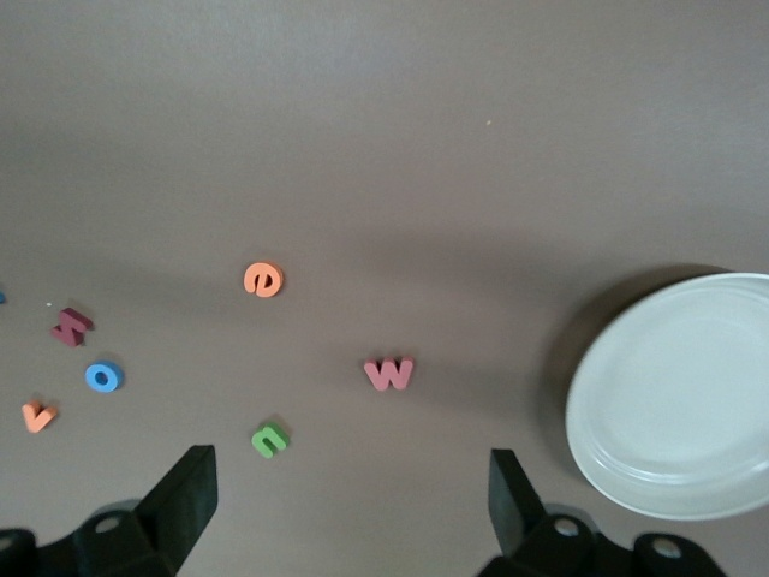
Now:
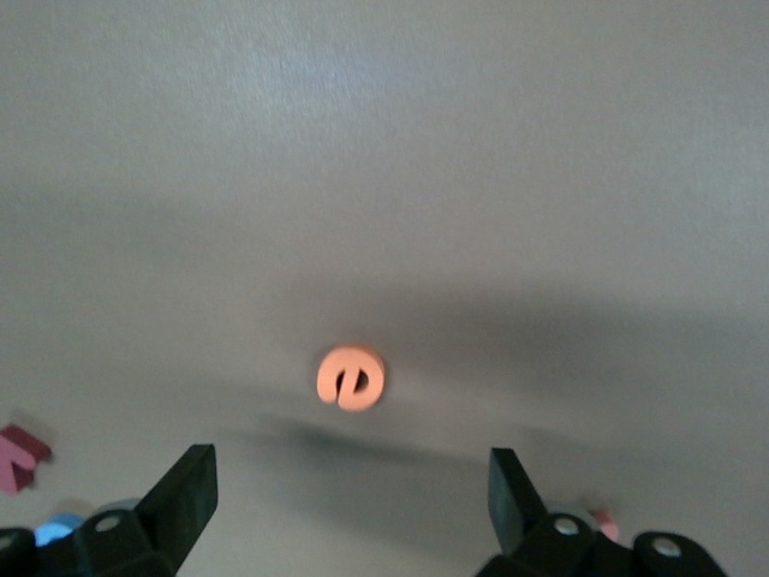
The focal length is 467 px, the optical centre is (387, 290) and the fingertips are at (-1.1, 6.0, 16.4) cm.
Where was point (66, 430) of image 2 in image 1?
[101, 311]
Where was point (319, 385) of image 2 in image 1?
[245, 281]
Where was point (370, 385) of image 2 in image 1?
[273, 284]
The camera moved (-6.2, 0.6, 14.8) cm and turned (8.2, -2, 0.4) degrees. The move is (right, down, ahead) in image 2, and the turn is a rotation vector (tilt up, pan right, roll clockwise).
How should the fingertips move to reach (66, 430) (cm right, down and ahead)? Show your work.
Same point in image 1: (101, 311)
Lens distortion: small
Corrected for the turn = (101, 311) rotated by (-8.2, 2, -0.4) degrees = (119, 380)
Parallax in x = 119 - 66 = 53 px
Pixels from centre = 119 - 387 = -268 px
Depth = (focal length * move right - pixels from centre * move ahead) / parallax = (467 * (-6.2) - (-268) * 14.8) / 53 = (-2895.4 - (-3966.4)) / 53 = 1071 / 53 = 20.2 cm
Right of the camera ~ -14.1 cm
Down from the camera ~ 6.2 cm
Offset = (right, down, depth) - fingertips = (-14.1, 6.2, 20.2) - (-1.1, 6.0, 16.4) = (-13.0, 0.2, 3.8) cm
Between the fingers? no
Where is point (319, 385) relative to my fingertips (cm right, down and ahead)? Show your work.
Same point in image 1: (245, 281)
Lens distortion: small
Corrected for the turn = (245, 281) rotated by (-8.2, 2, -0.4) degrees = (262, 349)
Parallax in x = 262 - 319 = -57 px
Pixels from centre = 262 - 387 = -125 px
Depth = (focal length * move right - pixels from centre * move ahead) / parallax = (467 * (-6.2) - (-125) * 14.8) / (-57) = (-2895.4 - (-1850)) / (-57) = -1045.4 / (-57) = 18.3 cm
Right of the camera = (x - centre x) * depth / focal length = (319 - 387) * 18.3 / 467 = -2.7 cm
Down from the camera = (y - centre y) * depth / focal length = (385 - 290) * 18.3 / 467 = 3.7 cm
Offset = (right, down, depth) - fingertips = (-2.7, 3.7, 18.3) - (-1.1, 6.0, 16.4) = (-1.6, -2.3, 1.9) cm
Between the fingers? no
